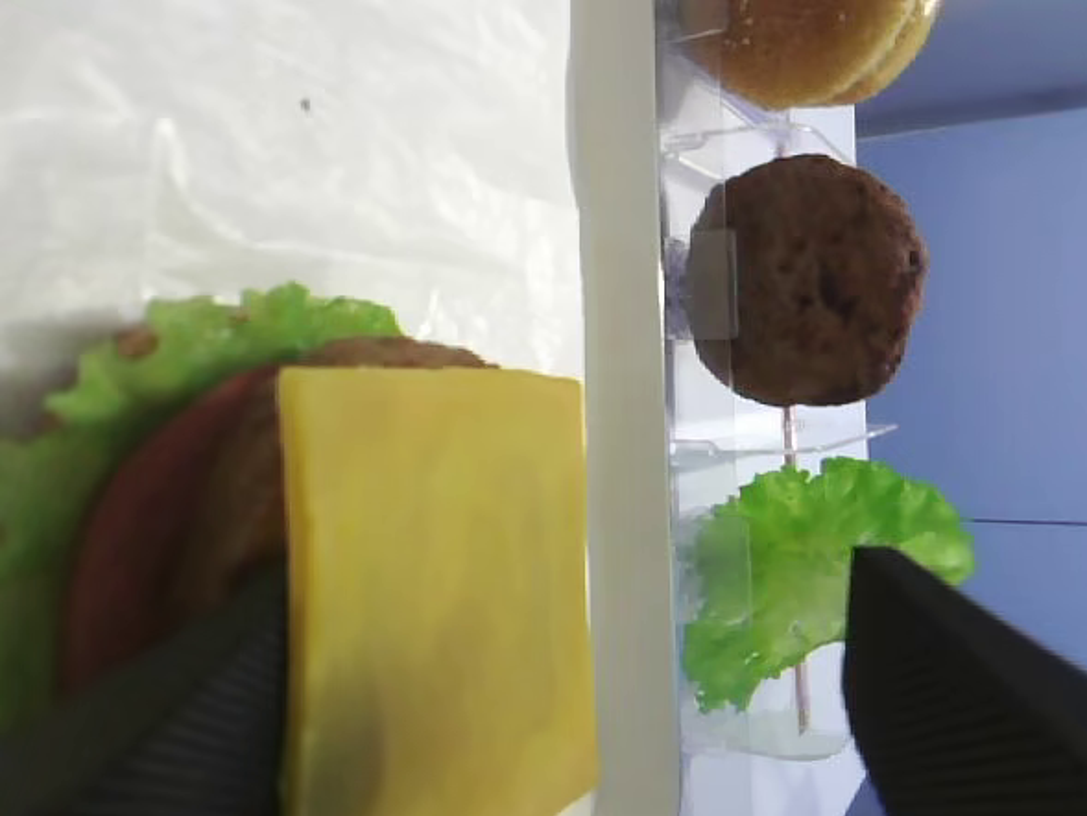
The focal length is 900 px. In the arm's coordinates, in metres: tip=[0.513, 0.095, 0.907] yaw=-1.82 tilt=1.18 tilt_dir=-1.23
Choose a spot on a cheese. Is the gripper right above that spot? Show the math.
Cheese: pixel (434, 612)
Spot straight below the gripper: (420, 606)
Gap right in the image: about 0.003 m
Gap up in the image: about 0.000 m
Image right, in the arm's axes = (cos(yaw), sin(yaw)) = (cos(-1.82), sin(-1.82)) = (-0.247, -0.969)
Image up, in the arm's axes = (-sin(yaw), cos(yaw)) = (0.969, -0.247)
Move = gap right * image right + gap up * image up = 0.003 * (-0.247, -0.969) + 0.000 * (0.969, -0.247) = (-0.001, -0.003) m
Goal = tip + move = (0.513, 0.095) + (-0.001, -0.003) = (0.512, 0.092) m
Length of the move = sqrt((-0.001)^2 + (-0.003)^2) = 0.003 m
Lined up (within 0.02 m)? 0.003 < 0.02, so yes
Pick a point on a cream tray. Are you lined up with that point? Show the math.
Cream tray: pixel (619, 370)
Spot straight below the gripper: (420, 606)
Gap right in the image: about 0.138 m
Gap up in the image: about 0.064 m
Image right, in the arm's axes = (cos(yaw), sin(yaw)) = (cos(-1.82), sin(-1.82)) = (-0.247, -0.969)
Image up, in the arm's axes = (-sin(yaw), cos(yaw)) = (0.969, -0.247)
Move = gap right * image right + gap up * image up = 0.138 * (-0.247, -0.969) + 0.064 * (0.969, -0.247) = (0.028, -0.150) m
Goal = tip + move = (0.513, 0.095) + (0.028, -0.150) = (0.541, -0.055) m
Length of the move = sqrt(0.028^2 + (-0.150)^2) = 0.153 m
Lined up (within 0.02 m)? 0.153 >= 0.02, so no
